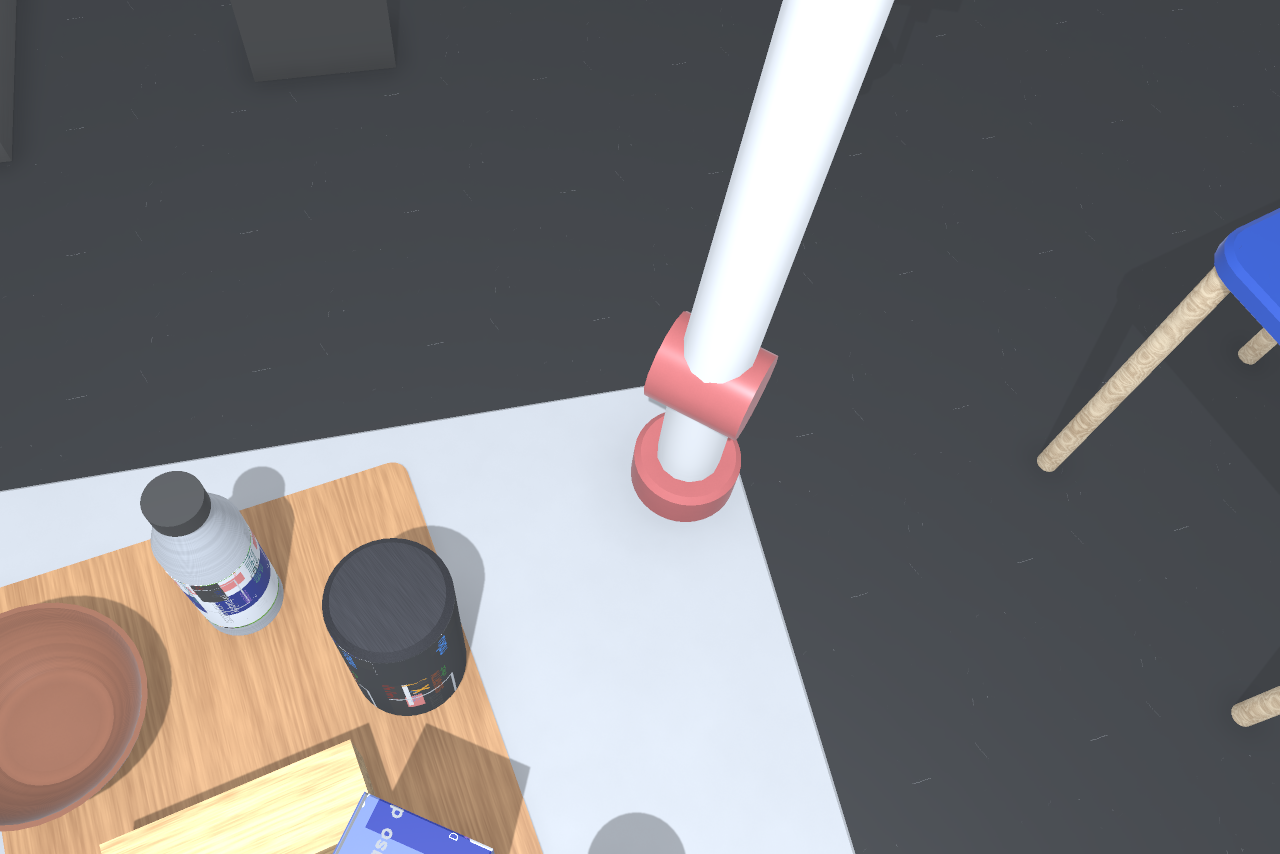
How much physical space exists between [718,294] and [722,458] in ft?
0.610

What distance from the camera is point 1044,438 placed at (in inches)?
57.99

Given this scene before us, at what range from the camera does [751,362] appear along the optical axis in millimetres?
582

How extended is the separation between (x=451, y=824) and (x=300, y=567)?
18.3 centimetres

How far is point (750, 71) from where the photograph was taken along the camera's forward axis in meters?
1.746

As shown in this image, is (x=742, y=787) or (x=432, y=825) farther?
(x=742, y=787)

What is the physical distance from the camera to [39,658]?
627 mm

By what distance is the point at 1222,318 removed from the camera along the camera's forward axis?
159.5cm

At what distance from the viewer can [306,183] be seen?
156.5cm

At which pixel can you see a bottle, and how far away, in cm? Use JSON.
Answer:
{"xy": [211, 554], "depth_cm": 55.7}

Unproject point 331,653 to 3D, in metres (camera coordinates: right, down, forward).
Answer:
(-0.185, 0.136, 0.653)

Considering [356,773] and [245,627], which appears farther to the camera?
[245,627]

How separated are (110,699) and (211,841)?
124mm

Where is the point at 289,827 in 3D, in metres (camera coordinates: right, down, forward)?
(-0.181, 0.207, 0.561)

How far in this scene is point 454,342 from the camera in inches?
57.57

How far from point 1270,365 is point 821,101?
1405mm

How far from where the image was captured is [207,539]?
550 millimetres
